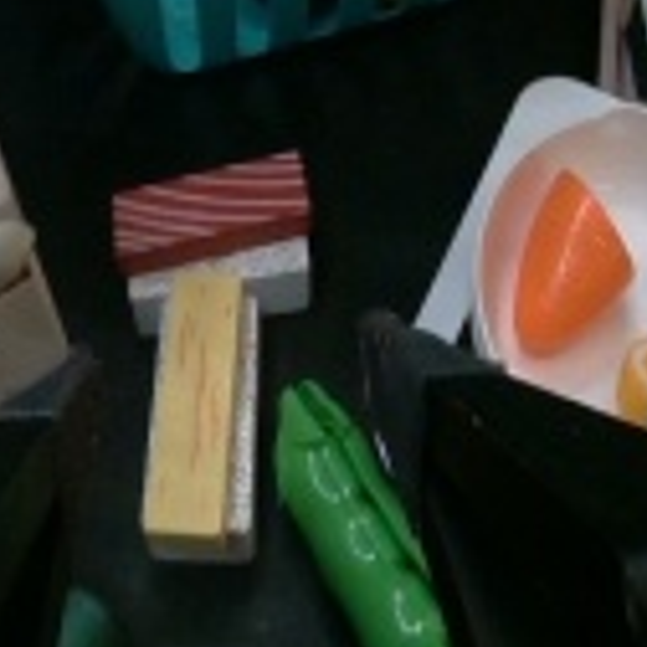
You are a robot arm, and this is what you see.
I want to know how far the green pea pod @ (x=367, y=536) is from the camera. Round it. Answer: Estimated at 25 centimeters.
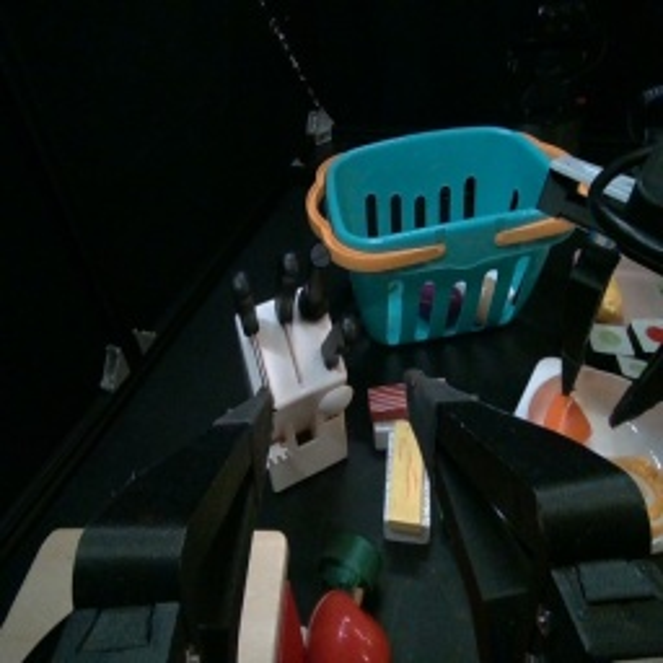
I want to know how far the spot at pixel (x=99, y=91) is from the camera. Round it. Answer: Estimated at 40 centimeters.
